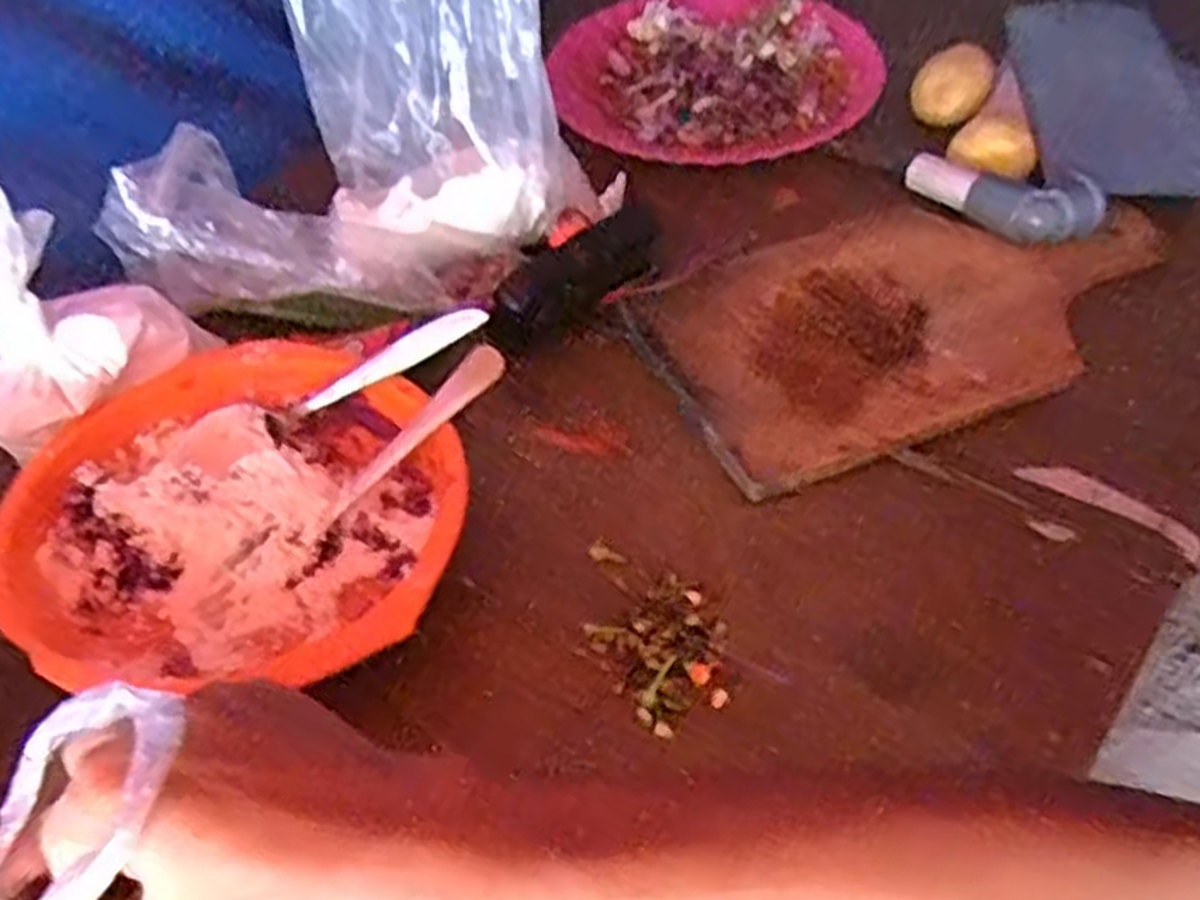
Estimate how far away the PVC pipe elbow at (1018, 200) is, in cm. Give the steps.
Edges: (903, 183), (1105, 217)
Real size ≈ 11.6 cm
Apparent size = sqrt((1105 - 903)^2 + (217 - 183)^2) = 205 px
Focal length ≈ 1070 px
Depth = focal length * real size / apparent size = 1070 * 11.6 / 205 = 60.5 cm
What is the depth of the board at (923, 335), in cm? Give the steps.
Edges: (684, 404), (1158, 228)
Real size ≈ 27.4 cm
Apparent size = sqrt((1158 - 684)^2 + (404 - 228)^2) = 506 px
Depth = focal length * real size / apparent size = 1070 * 27.4 / 506 = 57.9 cm
